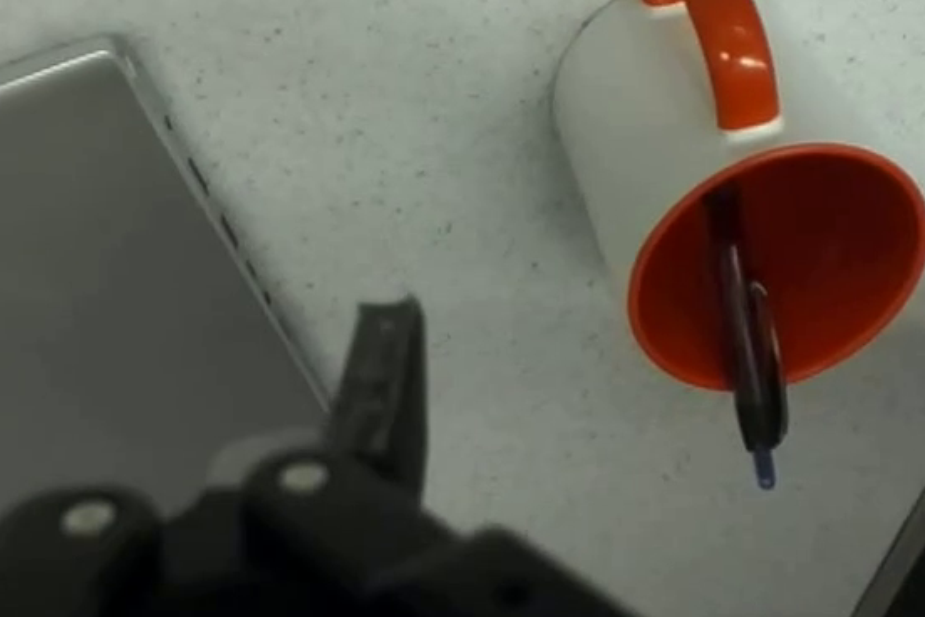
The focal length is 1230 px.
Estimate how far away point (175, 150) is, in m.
0.367
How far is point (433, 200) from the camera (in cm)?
41.7
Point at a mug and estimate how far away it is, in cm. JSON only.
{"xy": [691, 113], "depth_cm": 32.0}
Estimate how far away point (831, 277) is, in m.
0.356
